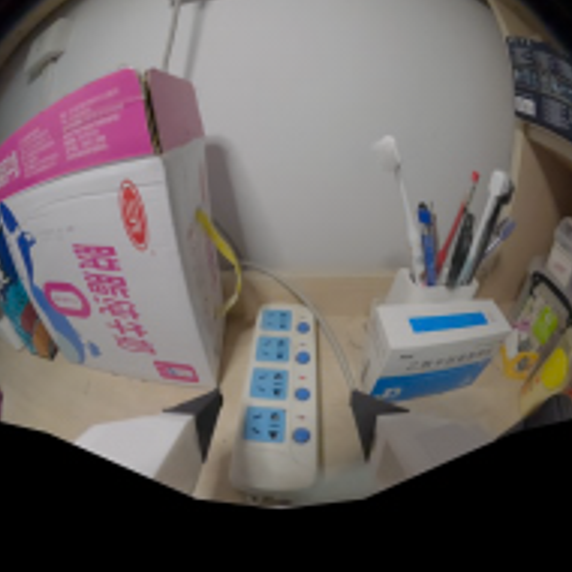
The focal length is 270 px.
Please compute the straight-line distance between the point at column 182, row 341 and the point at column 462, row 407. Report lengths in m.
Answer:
0.298
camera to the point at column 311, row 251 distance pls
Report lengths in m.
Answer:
0.366
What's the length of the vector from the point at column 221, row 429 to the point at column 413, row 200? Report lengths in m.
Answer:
0.360
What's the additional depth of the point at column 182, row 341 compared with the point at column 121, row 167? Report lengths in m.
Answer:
0.090
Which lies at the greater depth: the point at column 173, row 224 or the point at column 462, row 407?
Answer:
point at column 462, row 407
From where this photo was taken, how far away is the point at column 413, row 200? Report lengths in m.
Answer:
0.317
